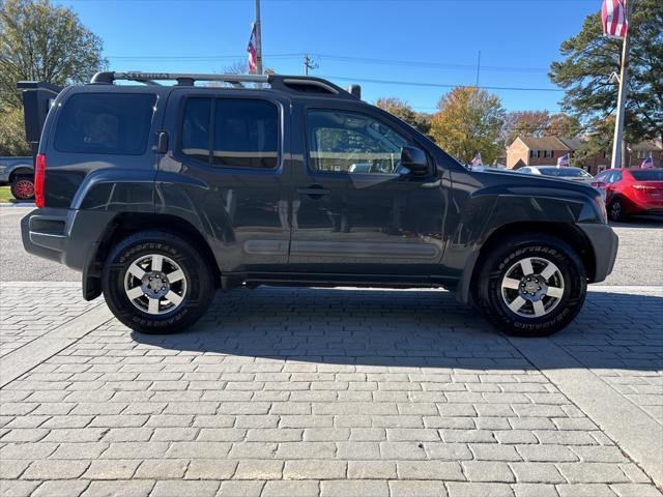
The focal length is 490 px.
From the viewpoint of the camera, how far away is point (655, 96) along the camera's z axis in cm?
4050

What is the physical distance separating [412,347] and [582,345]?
1534 mm

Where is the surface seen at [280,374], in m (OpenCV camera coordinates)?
(-0.39, 0.95, 3.68)

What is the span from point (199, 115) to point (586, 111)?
46.6 meters

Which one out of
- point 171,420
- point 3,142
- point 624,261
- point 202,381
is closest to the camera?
point 171,420

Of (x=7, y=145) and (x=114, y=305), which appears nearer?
(x=114, y=305)

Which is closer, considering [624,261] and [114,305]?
[114,305]

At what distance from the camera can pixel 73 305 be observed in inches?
213

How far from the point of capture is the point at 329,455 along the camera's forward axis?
2.67 metres

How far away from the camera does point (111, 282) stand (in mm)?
4352

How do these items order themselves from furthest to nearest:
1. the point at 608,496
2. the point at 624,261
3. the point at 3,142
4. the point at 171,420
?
the point at 3,142 → the point at 624,261 → the point at 171,420 → the point at 608,496

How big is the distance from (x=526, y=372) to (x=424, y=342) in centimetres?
92

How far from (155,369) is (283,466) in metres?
1.65

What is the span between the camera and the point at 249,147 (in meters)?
4.34

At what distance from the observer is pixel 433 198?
431 cm

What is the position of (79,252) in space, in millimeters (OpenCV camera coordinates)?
(-2245, 32, 4336)

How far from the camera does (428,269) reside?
4438 mm

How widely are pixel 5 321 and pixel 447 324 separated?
4.40m

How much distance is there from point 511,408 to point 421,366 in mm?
816

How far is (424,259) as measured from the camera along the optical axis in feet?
14.4

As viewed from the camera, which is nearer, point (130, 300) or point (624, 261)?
point (130, 300)

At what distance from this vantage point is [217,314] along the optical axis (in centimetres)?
514

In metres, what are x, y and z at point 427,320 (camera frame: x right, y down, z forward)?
(0.98, 0.74, 5.01)
